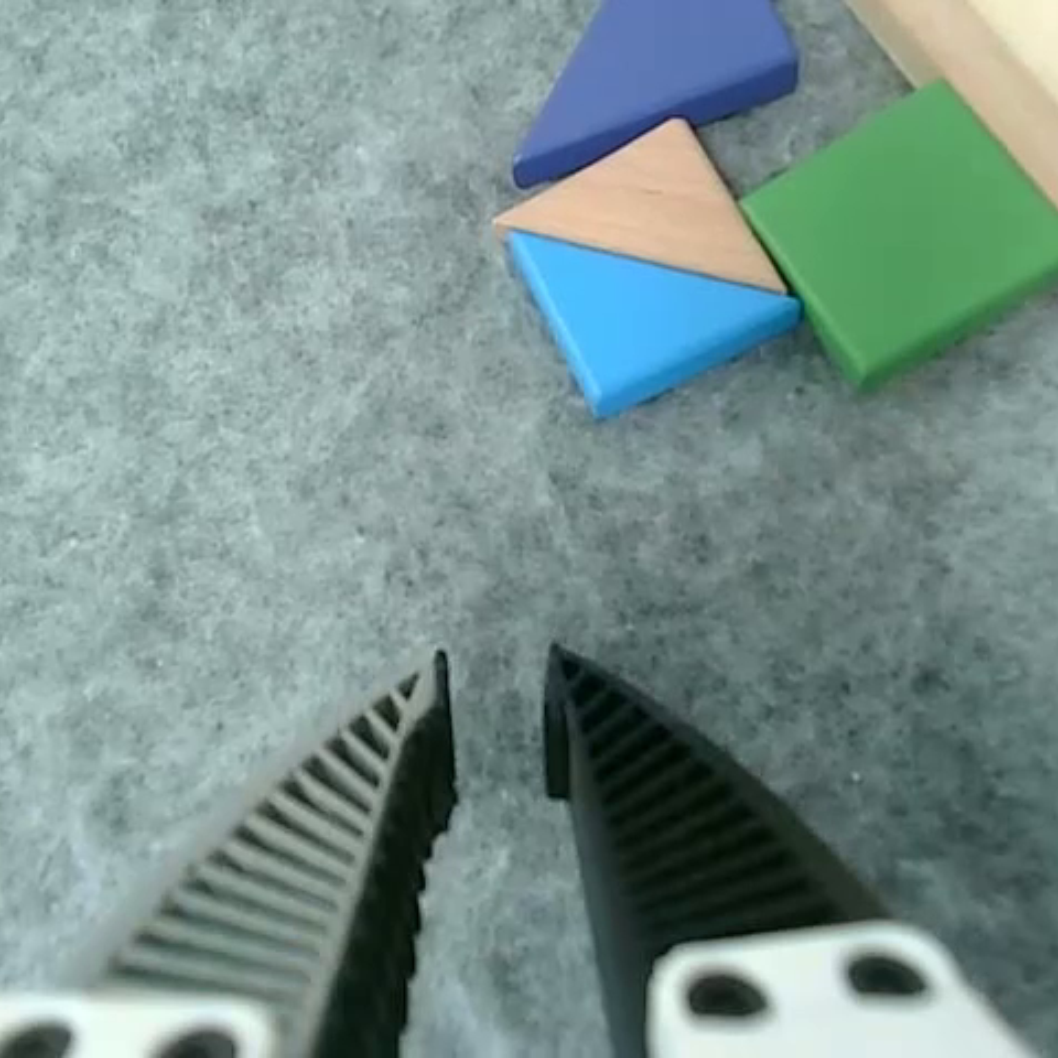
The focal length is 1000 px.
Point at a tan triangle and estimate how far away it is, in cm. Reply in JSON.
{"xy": [653, 203], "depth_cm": 15.5}
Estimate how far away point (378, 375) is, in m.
0.166
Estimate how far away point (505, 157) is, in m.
0.170
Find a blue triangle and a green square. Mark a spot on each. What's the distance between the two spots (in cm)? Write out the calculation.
Blue triangle: pixel (640, 325), depth: about 15.1 cm
Green square: pixel (909, 232), depth: about 14.7 cm
Offset in the image plane: about 4.1 cm
Depth offset = 15.1 - 14.7 = 0.4 cm
Total distance = sqrt(offset in the image plane^2 + depth offset^2) = sqrt(4.1^2 + 0.4^2) = 4.1 cm
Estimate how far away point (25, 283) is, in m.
0.181
